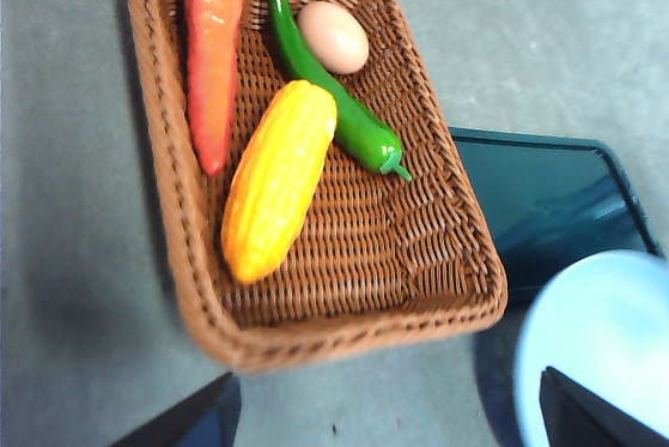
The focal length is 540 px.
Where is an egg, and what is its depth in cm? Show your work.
Position in the image: (333, 35)
Edges: (311, 3), (359, 70)
Span in the image = √((359 - 311)² + (70 - 3)²) = 82 px
Physical span ≈ 5.8 cm
Distance from the camera = focal length · physical span / span in the image = 540 · 5.8 / 82 = 38.2 cm
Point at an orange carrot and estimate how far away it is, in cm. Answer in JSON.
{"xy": [212, 61], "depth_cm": 33.0}
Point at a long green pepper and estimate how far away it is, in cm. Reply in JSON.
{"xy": [341, 110], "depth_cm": 37.8}
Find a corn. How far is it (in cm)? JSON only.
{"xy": [277, 179], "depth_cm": 30.6}
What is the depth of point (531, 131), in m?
0.552
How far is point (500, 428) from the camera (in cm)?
37.3
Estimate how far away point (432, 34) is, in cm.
54.2
